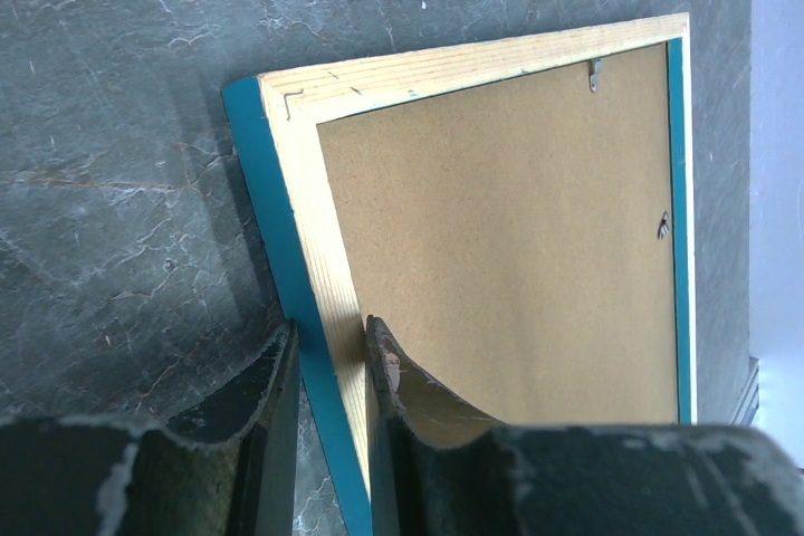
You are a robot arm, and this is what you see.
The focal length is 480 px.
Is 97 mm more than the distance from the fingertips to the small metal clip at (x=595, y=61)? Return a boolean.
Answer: false
